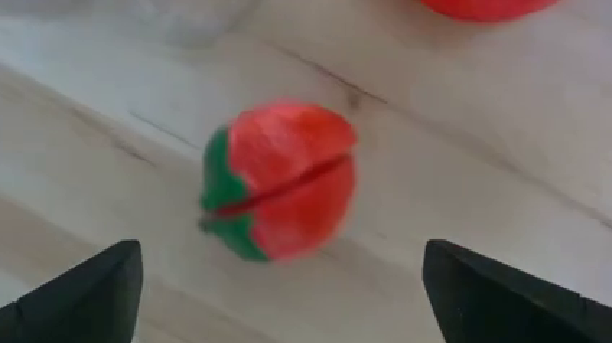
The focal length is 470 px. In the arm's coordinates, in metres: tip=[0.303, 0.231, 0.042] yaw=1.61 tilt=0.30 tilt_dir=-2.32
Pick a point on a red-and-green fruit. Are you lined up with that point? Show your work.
Red-and-green fruit: pixel (276, 180)
Where the gripper would land: (302, 244)
Error right in the image: about -0.006 m
Error up in the image: about 0.017 m
Image right, in the arm's axes = (cos(yaw), sin(yaw)) = (cos(1.61), sin(1.61)) = (-0.039, 0.999)
Image up, in the arm's axes = (-sin(yaw), cos(yaw)) = (-0.999, -0.039)
Move = error right * image right + error up * image up = -0.006 * (-0.039, 0.999) + 0.017 * (-0.999, -0.039) = (-0.017, -0.007) m
New position = tip + move = (0.303, 0.231) + (-0.017, -0.007) = (0.286, 0.224) m
Distance to move = sqrt((-0.017)^2 + (-0.007)^2) = 0.018 m
Lined up (within 0.02 m)? 0.018 < 0.02, so yes
